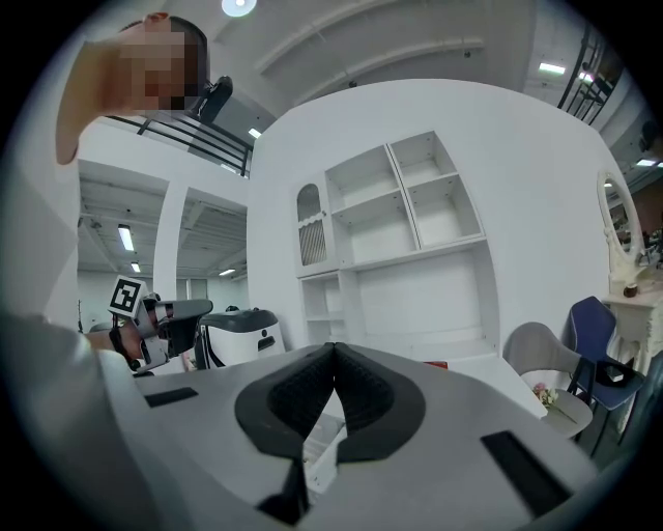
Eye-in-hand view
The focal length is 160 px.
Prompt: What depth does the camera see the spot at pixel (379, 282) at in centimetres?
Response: Approx. 95.7 centimetres.

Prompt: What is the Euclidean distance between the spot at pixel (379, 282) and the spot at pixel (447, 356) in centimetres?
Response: Approx. 55.2 centimetres.

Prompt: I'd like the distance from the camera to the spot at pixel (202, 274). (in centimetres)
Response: Approx. 518.6 centimetres.

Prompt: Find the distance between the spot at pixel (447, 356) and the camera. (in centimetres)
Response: Approx. 58.8 centimetres.

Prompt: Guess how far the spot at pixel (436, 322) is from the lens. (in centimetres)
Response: Approx. 76.7 centimetres.

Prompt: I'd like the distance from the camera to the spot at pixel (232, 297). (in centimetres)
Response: Approx. 621.0 centimetres.

